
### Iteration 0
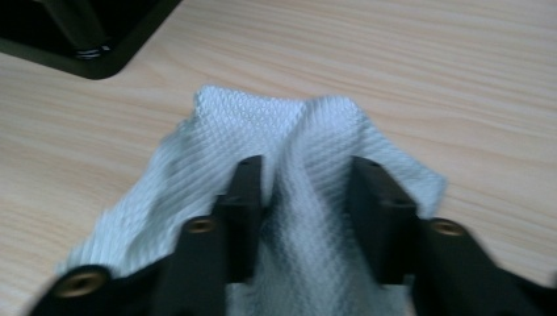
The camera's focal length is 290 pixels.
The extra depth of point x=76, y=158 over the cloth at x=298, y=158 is 3cm.
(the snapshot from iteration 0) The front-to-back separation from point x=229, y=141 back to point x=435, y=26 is 8cm.

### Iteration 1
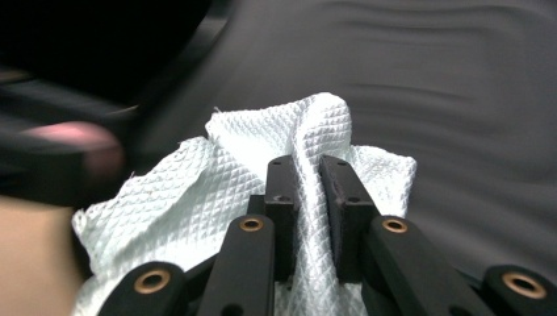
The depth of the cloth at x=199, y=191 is 11cm.
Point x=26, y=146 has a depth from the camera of 9cm.
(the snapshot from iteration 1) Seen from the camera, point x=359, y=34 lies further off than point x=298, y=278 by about 19cm.
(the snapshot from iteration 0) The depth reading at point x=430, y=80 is 15cm.
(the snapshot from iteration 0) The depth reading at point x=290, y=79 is 15cm.
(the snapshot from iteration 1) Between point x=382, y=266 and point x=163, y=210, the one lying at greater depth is point x=163, y=210.
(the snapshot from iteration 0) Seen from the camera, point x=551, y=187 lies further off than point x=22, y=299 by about 3cm.
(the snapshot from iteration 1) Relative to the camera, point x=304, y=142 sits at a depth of 10cm.
